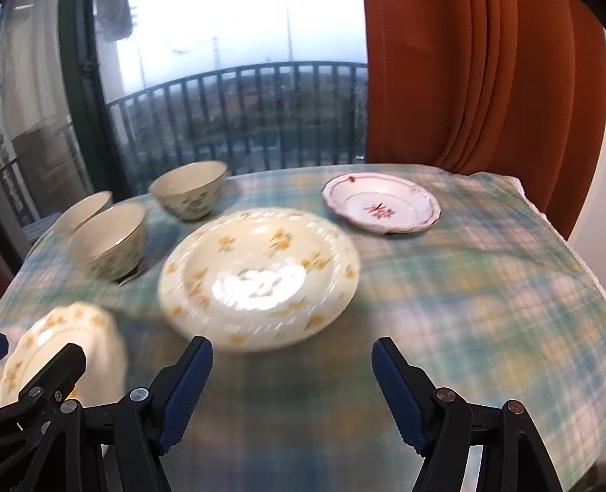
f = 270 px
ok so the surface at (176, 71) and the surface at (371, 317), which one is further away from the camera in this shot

The surface at (176, 71).

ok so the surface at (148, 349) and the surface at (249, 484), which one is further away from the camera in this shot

The surface at (148, 349).

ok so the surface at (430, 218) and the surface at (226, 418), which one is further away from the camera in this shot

The surface at (430, 218).

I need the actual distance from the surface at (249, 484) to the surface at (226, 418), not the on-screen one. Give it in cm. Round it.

Around 6 centimetres.

